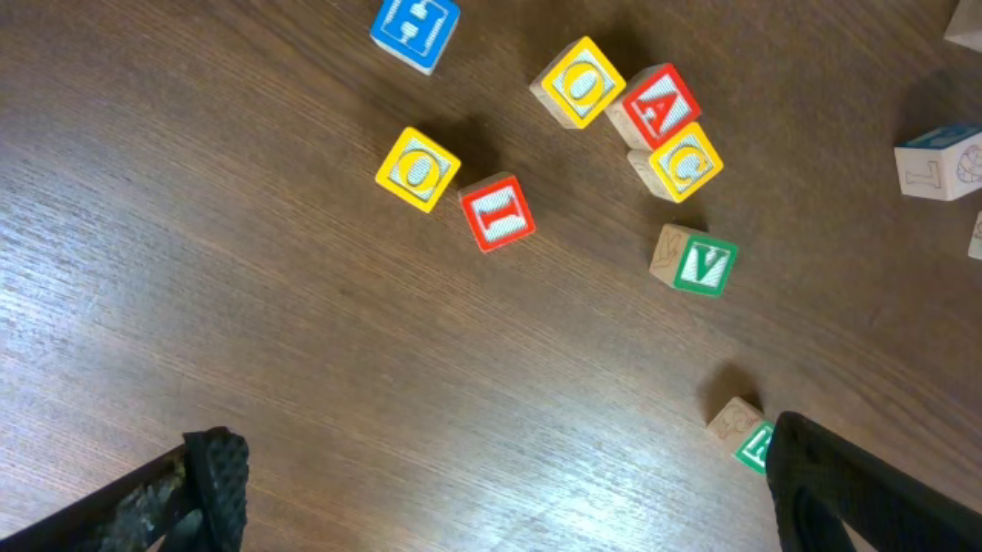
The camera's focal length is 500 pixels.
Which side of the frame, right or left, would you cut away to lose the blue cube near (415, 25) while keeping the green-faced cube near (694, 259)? left
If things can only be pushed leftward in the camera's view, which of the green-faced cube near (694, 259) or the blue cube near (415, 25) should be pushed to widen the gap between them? the blue cube
